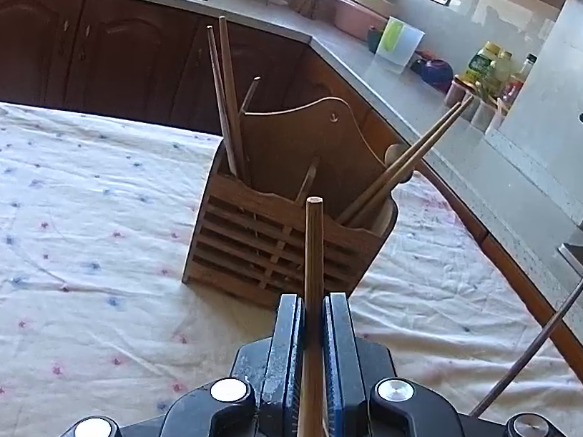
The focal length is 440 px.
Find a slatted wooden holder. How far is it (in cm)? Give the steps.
Position in the image: (247, 245)
Edge pixels: (270, 307), (331, 97)
Span in the image = sqrt((331 - 270)^2 + (307 - 97)^2) = 219 px
Physical span ≈ 18.7 cm
Distance = focal length * physical span / span in the image = 440 * 18.7 / 219 = 37.6 cm
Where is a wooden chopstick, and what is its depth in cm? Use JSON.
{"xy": [422, 146], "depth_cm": 36.0}
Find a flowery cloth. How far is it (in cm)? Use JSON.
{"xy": [13, 297], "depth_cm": 27.7}
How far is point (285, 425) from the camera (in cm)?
6.9
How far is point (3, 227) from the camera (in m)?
0.33
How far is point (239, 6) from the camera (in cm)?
134.6
